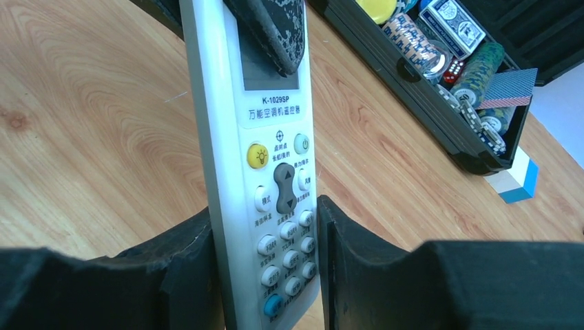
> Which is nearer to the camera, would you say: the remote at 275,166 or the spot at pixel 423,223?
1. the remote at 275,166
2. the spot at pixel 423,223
1.
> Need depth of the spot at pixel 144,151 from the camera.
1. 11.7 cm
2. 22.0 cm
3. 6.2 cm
2.
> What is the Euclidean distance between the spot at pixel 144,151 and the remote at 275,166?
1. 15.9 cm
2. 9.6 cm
1.
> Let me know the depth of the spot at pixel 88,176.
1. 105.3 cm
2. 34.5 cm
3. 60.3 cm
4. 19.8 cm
4.
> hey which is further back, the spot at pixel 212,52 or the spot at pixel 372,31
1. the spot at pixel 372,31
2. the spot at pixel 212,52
1.
